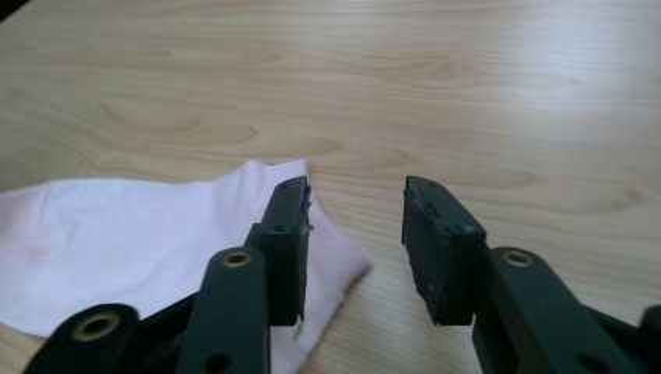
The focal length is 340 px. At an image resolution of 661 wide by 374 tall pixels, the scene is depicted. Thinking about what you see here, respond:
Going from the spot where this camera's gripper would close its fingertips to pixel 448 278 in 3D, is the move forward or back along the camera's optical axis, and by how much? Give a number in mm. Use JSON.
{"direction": "back", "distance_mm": 40}

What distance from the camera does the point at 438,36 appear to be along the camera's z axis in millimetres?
195

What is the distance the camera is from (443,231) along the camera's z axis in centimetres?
7.2

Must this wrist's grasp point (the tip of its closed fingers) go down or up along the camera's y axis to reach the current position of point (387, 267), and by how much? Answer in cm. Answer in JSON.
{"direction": "down", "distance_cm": 2.4}

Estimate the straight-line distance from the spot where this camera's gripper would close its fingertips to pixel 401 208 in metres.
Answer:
0.035

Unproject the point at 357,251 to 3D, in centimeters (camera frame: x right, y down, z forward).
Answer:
(1.1, 2.6, 13.5)

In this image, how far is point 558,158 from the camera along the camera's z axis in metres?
0.136

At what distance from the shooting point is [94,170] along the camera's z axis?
20.7 cm

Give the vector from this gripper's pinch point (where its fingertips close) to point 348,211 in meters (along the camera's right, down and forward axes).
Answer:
(-0.001, 0.004, 0.034)

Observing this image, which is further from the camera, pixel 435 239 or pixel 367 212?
pixel 367 212

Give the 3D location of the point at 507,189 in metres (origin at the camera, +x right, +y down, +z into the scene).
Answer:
(0.070, 0.001, 0.134)

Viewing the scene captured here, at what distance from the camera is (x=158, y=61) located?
0.262 metres

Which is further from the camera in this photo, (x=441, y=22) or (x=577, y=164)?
(x=441, y=22)

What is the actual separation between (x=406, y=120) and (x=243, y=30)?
0.160 metres

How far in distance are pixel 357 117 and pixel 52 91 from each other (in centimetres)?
27.0

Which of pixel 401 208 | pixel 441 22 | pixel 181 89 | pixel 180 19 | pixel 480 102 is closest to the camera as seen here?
pixel 401 208

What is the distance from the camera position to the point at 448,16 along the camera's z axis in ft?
0.667

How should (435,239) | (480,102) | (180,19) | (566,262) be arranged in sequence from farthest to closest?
(180,19)
(480,102)
(566,262)
(435,239)

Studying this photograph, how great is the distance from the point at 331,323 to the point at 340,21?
194 millimetres

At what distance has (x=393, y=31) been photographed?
20.8cm

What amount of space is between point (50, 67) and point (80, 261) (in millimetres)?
238

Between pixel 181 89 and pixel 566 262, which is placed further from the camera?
pixel 181 89

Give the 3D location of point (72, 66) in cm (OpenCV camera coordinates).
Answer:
(-22.7, -10.6, 29.6)

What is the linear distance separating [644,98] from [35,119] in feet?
1.247

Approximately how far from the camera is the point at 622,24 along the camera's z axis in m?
0.166

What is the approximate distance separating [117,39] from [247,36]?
14.2cm

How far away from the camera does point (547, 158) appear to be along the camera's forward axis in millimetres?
137
